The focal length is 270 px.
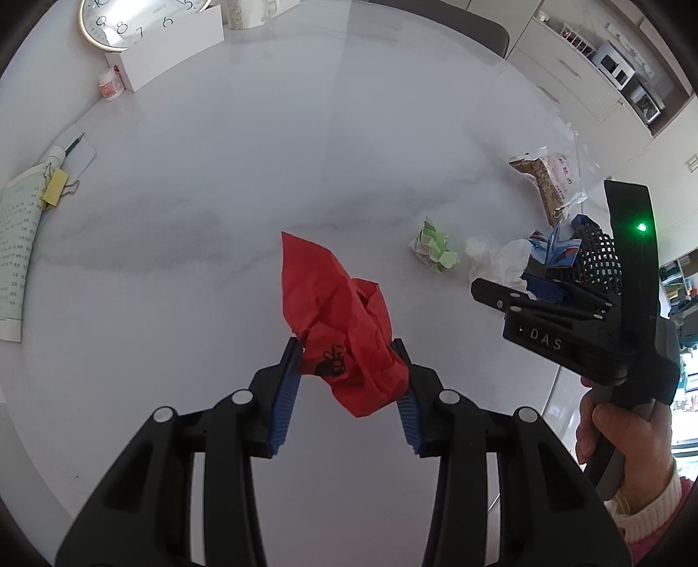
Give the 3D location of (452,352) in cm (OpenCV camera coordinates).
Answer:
(8.6, 5.4, 19.6)

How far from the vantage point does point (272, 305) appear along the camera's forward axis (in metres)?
0.19

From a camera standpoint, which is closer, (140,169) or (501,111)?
(140,169)

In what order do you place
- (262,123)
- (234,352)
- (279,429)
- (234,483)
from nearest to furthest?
(234,483), (279,429), (234,352), (262,123)

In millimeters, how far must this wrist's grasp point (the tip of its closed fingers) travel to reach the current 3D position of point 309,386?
61

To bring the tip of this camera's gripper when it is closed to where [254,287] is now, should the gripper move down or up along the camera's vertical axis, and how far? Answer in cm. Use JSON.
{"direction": "up", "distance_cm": 3.2}

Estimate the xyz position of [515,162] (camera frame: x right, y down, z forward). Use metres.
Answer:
(0.209, -0.149, 0.252)

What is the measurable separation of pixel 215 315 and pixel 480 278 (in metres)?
0.20

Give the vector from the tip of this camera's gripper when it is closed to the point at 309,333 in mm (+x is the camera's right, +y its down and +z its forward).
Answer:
(-13, -16, -31)

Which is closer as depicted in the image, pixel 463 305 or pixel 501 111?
pixel 463 305

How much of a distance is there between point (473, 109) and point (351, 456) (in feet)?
1.49

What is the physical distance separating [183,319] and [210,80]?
0.32 meters

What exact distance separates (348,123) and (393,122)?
0.177 ft

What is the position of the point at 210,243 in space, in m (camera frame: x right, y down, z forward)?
(-0.106, -0.033, 0.192)

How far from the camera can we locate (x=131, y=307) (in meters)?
0.17

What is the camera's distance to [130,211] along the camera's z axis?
0.616ft

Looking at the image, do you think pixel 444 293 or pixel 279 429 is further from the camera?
pixel 444 293

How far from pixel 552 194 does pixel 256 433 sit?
1.173ft

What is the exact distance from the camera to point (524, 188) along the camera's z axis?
269 millimetres

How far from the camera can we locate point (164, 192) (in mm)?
198

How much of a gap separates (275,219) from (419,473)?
0.766 feet

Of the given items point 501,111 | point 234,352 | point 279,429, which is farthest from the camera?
point 501,111

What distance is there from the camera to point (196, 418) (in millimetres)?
69

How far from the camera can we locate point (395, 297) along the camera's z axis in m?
0.20

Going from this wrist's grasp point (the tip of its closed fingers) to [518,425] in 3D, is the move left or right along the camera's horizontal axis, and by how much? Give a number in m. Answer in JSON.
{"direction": "right", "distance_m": 0.051}

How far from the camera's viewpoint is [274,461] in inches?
6.10

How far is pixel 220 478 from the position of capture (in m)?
0.04
